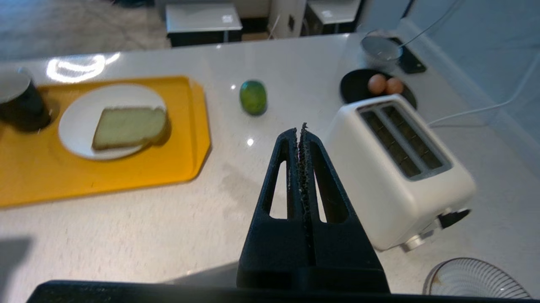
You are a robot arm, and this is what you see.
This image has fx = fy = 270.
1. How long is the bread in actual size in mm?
approximately 139 millimeters
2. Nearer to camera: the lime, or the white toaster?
the white toaster
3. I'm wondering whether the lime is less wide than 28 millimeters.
no
